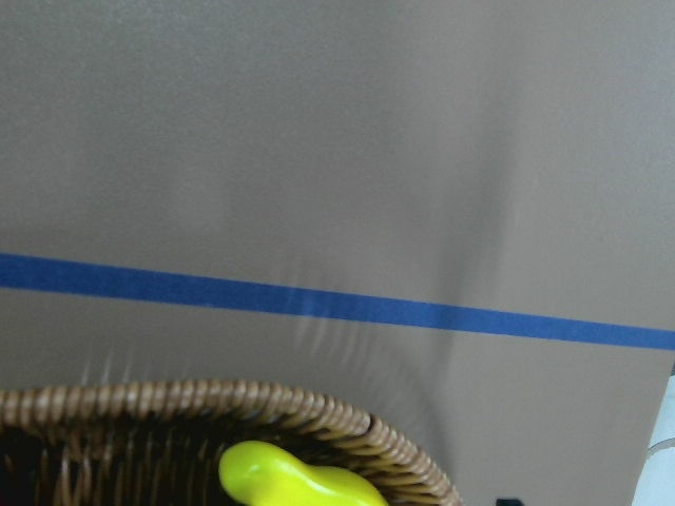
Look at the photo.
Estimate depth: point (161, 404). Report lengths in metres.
0.120

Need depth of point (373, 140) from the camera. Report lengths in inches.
6.8

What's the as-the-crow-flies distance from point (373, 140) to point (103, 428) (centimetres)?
12.5

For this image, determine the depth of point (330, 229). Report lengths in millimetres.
173

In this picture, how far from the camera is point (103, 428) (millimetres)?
139

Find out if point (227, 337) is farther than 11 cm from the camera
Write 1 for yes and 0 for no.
1

